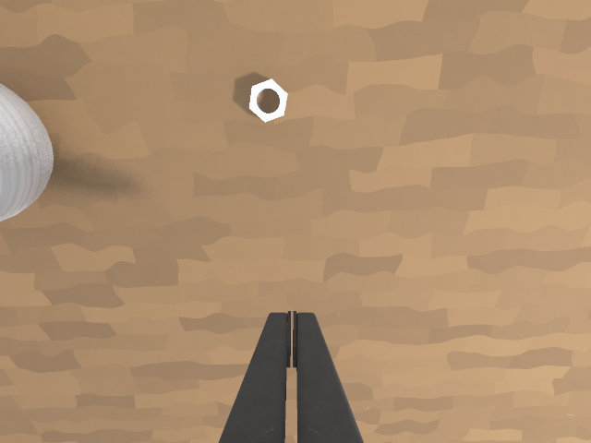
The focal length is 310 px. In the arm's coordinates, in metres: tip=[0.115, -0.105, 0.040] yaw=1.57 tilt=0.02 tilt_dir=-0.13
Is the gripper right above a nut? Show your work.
Nut: at (256, 100)
Going straight down, the gripper lands at: (292, 229)
Error right in the image ≈ -0.017 m
Error up in the image ≈ 0.068 m
Image right, in the arm's axes = (cos(yaw), sin(yaw)) = (cos(1.57), sin(1.57)) = (0.001, 1.000)
Image up, in the arm's axes = (-sin(yaw), cos(yaw)) = (-1.000, 0.001)
Move = error right · image right + error up · image up = -0.017 · (0.001, 1.000) + 0.068 · (-1.000, 0.001) = (-0.068, -0.017) m
Goal = tip + move = (0.115, -0.105) + (-0.068, -0.017) = (0.047, -0.122) m
Length of the move = √((-0.068)² + (-0.017)²) = 0.070 m
Lined up (within 0.02 m)? 0.070 ≥ 0.02, so no
